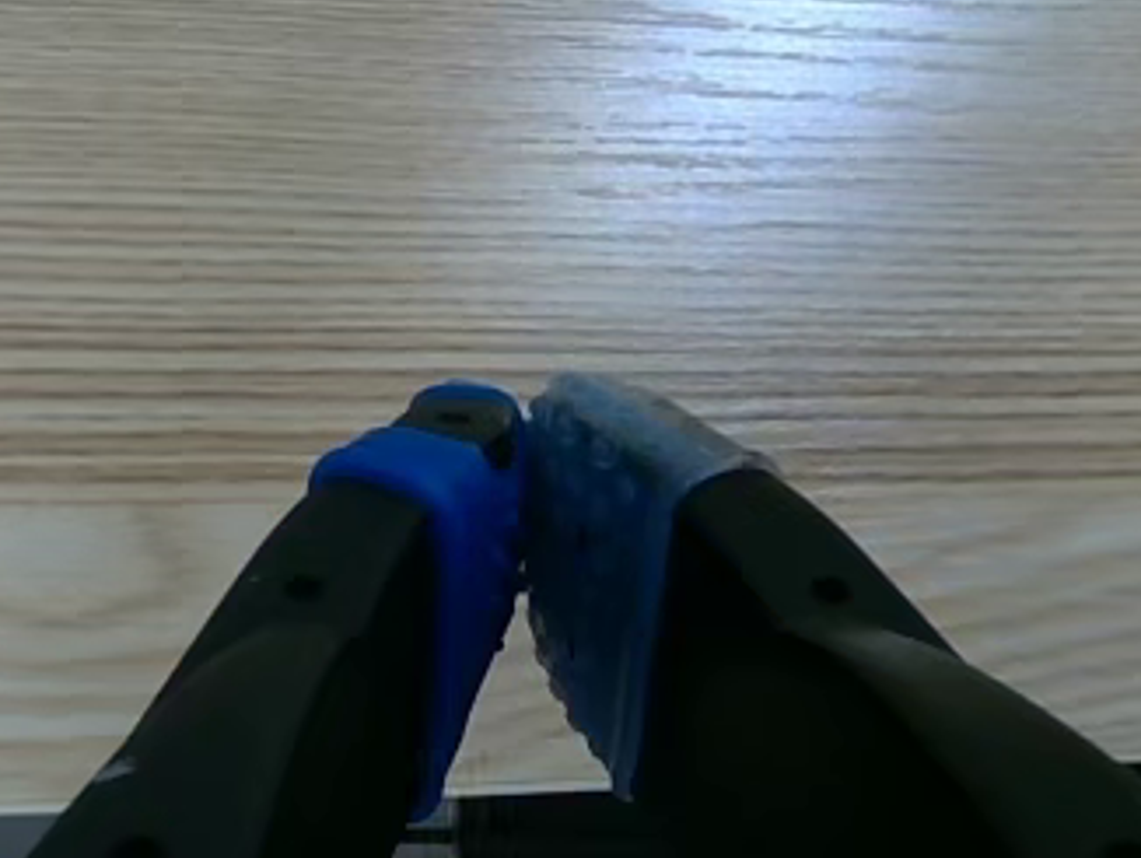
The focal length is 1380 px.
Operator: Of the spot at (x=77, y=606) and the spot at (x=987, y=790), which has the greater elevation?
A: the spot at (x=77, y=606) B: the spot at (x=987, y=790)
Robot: B
